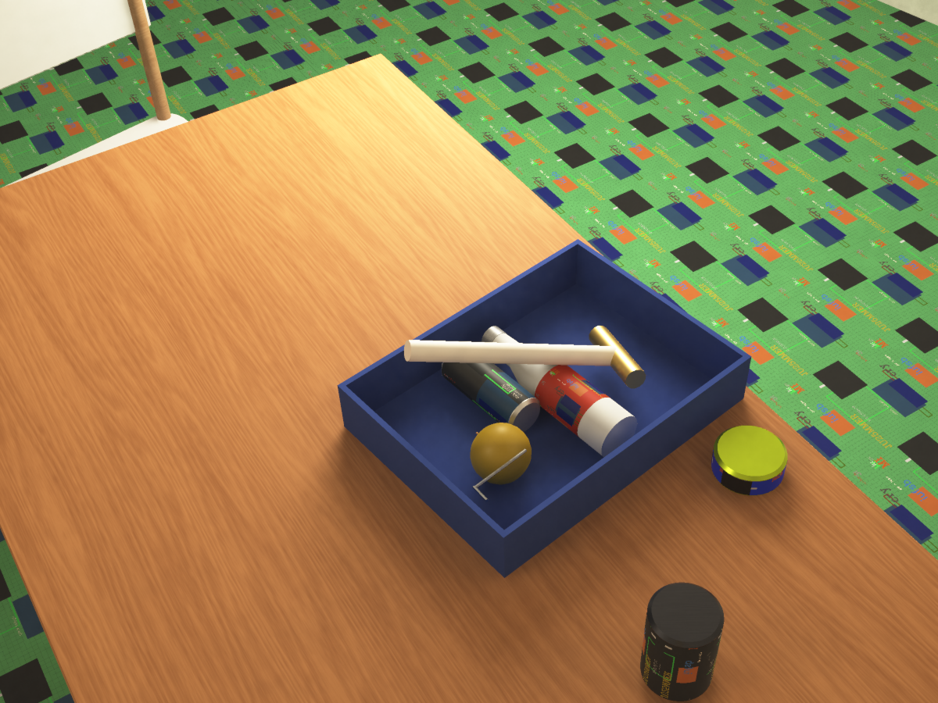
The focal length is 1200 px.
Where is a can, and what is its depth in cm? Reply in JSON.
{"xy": [749, 460], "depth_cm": 139.2}
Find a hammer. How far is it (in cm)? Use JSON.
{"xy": [533, 354], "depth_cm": 143.7}
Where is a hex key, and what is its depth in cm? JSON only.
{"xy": [494, 473], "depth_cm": 136.5}
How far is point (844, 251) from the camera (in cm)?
277.0
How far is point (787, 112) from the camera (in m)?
3.166
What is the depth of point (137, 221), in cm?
179.9
